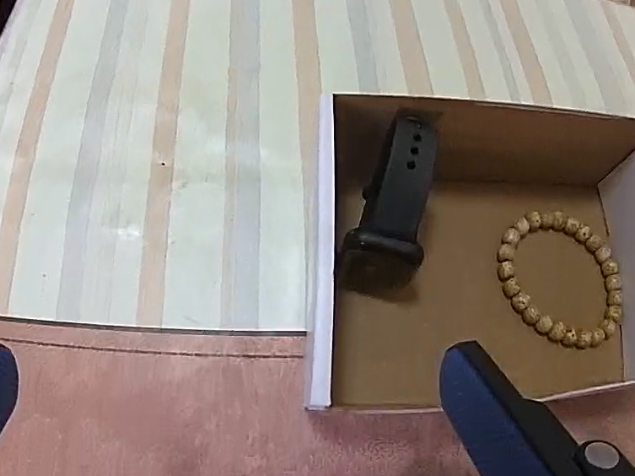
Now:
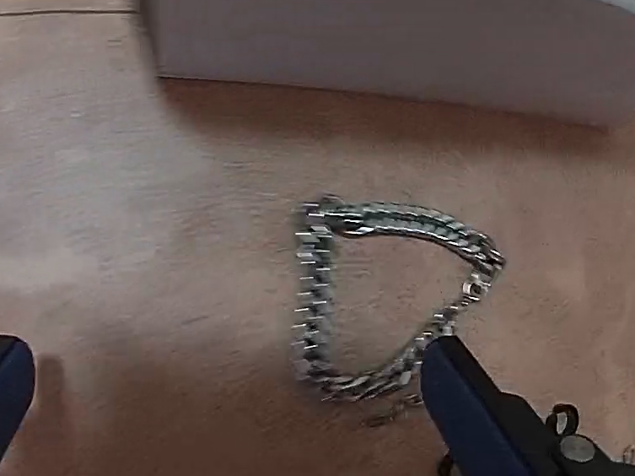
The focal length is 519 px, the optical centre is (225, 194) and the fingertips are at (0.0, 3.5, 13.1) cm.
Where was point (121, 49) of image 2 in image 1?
[282, 385]
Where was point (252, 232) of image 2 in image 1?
out of view
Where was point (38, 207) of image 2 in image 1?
out of view
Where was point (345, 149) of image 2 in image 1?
[427, 446]
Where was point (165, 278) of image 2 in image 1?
out of view
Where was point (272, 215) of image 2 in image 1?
out of view
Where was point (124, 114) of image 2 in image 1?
[286, 433]
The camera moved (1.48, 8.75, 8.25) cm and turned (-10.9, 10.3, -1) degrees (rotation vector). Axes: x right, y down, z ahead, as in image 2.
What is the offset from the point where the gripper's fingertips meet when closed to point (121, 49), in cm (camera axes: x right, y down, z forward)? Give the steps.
Match in image 1: (282, 385)
Lens distortion: too large to triangulate
Depth by eye ≈ 15.2 cm
Right of the camera ≈ -3.2 cm
Down from the camera ≈ -4.4 cm
From the fingertips = (right, down, depth) − fingertips = (-3.2, -4.4, 15.2) − (0.0, 3.5, 13.1) = (-3.2, -7.9, 2.1) cm
Between the fingers? no
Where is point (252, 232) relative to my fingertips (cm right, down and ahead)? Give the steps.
Match in image 1: out of view, so can't triangulate
Depth by eye ≈ 14.2 cm
Right of the camera = (x − centre x) × depth ÷ focal length = (252 − 225) × 14.2 ÷ 519 = 0.7 cm
Down from the camera = (y − centre y) × depth ÷ focal length = (232 − 194) × 14.2 ÷ 519 = 1.0 cm
From the fingertips = (right, down, depth) − fingertips = (0.7, 1.0, 14.2) − (0.0, 3.5, 13.1) = (0.7, -2.5, 1.1) cm
Between the fingers? no
